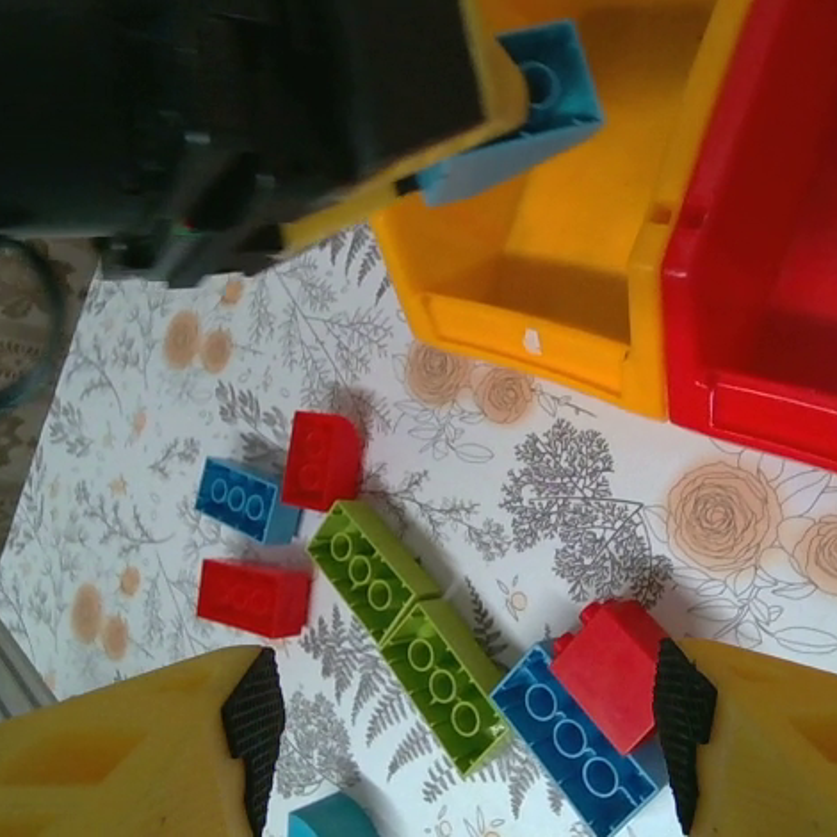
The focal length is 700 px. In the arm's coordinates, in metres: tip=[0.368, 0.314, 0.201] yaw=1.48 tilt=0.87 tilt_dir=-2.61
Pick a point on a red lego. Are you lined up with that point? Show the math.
Red lego: at (615, 666)
Going straight down, the gripper lands at: (763, 608)
Offset right in the picture ≈ -0.044 m
Offset up in the picture ≈ -0.018 m
Picture right, in the arm's axes = (cos(yaw), sin(yaw)) = (cos(1.48), sin(1.48)) = (0.091, 0.996)
Picture up, in the arm's axes = (-sin(yaw), cos(yaw)) = (-0.996, 0.091)
Move = offset right * picture right + offset up * picture up = -0.044 * (0.091, 0.996) + (-0.018) * (-0.996, 0.091) = (0.014, -0.045) m
New position = tip + move = (0.368, 0.314) + (0.014, -0.045) = (0.382, 0.269) m
Length of the move = sqrt(0.014^2 + (-0.045)^2) = 0.047 m
Lined up (within 0.02 m)? 0.047 >= 0.02, so no
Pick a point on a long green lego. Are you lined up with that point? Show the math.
Long green lego: at (410, 633)
Going straight down, the gripper lands at: (763, 608)
Offset right in the picture ≈ -0.143 m
Offset up in the picture ≈ -0.011 m
Picture right, in the arm's axes = (cos(yaw), sin(yaw)) = (cos(1.48), sin(1.48)) = (0.091, 0.996)
Picture up, in the arm's axes = (-sin(yaw), cos(yaw)) = (-0.996, 0.091)
Move = offset right * picture right + offset up * picture up = -0.143 * (0.091, 0.996) + (-0.011) * (-0.996, 0.091) = (-0.002, -0.143) m
New position = tip + move = (0.368, 0.314) + (-0.002, -0.143) = (0.366, 0.171) m
Length of the move = sqrt((-0.002)^2 + (-0.143)^2) = 0.143 m
Lined up (within 0.02 m)? 0.143 >= 0.02, so no
